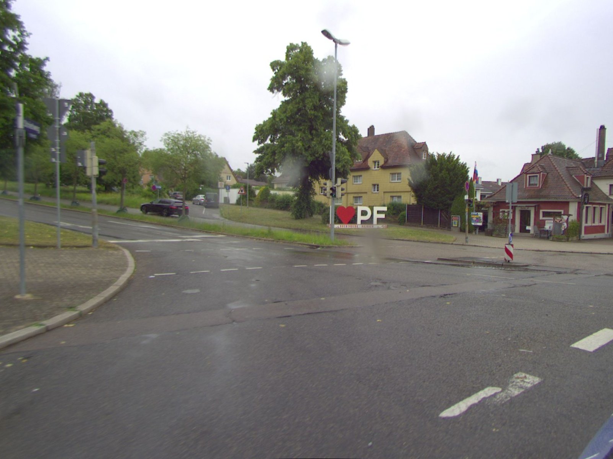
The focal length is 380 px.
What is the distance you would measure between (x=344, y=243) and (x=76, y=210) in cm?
2327

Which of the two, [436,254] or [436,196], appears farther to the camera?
[436,196]

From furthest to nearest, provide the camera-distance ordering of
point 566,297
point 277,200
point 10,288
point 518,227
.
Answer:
1. point 277,200
2. point 518,227
3. point 566,297
4. point 10,288

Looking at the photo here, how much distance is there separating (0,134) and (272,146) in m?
20.4

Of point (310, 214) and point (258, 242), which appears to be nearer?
point (258, 242)

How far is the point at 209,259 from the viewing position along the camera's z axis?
38.6 ft

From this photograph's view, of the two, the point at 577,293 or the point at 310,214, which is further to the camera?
the point at 310,214

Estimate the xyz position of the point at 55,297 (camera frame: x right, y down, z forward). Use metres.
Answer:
(-4.09, 1.06, 6.38)

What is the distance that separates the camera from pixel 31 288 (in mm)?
6693

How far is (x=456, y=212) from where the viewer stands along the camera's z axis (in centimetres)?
3277

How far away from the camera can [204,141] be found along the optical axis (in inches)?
1009

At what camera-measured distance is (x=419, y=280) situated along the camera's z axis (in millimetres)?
9639

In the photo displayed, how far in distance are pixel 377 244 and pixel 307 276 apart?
11.2 meters

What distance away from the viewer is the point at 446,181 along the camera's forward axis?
32219 millimetres

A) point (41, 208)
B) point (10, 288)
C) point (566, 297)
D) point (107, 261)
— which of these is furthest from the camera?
point (41, 208)

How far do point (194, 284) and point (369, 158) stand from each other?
41858mm

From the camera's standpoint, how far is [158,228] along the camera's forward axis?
71.1 feet

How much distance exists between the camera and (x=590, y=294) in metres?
8.25

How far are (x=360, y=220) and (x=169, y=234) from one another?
16.7 meters

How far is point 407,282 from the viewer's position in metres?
9.20

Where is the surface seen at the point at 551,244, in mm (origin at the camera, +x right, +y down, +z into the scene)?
(15947, 980, 24195)

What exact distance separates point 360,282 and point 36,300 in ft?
20.2

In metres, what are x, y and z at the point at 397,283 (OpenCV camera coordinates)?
(2.15, 1.22, 8.86)
